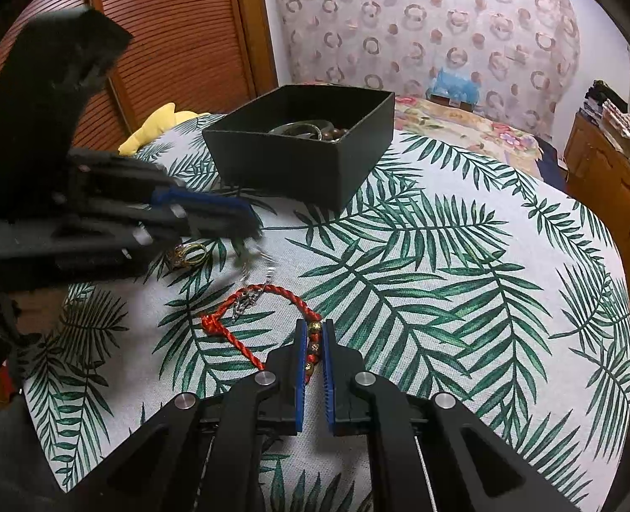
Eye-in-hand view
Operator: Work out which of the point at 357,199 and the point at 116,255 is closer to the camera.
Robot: the point at 116,255
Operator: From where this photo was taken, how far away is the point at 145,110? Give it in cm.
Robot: approx. 70.6 cm
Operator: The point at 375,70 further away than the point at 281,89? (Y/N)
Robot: Y
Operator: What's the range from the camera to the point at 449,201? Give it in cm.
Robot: approx. 18.1 cm
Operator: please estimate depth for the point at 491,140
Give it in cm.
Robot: approx. 82.3 cm
